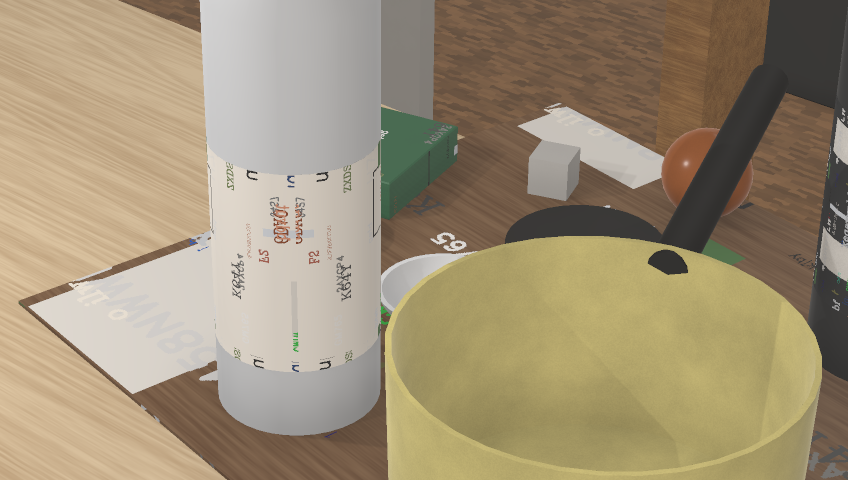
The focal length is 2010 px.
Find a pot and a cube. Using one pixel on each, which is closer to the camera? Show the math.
Pot: at (608, 351), depth ≈ 103.8 cm
Cube: at (553, 170), depth ≈ 127.2 cm
Compare the depths: 103.8 < 127.2
Closer to the camera: pot
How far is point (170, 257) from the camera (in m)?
1.21
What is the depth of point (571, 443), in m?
1.05
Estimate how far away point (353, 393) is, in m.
1.06
